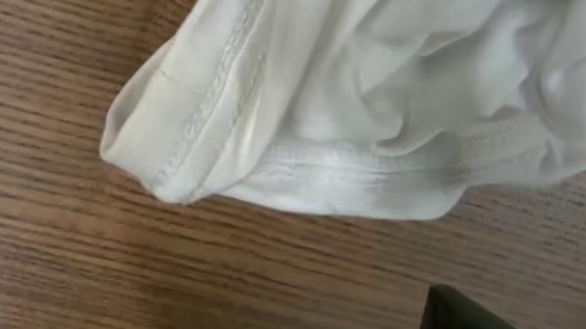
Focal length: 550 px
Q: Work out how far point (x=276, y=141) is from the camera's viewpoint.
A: 13.3 cm
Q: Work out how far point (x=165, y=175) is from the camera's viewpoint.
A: 12.9 cm
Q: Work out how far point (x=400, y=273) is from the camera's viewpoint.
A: 17.1 cm
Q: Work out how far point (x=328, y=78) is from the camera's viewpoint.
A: 13.0 cm
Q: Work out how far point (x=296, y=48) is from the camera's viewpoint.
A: 12.3 cm
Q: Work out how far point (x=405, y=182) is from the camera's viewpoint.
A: 15.0 cm
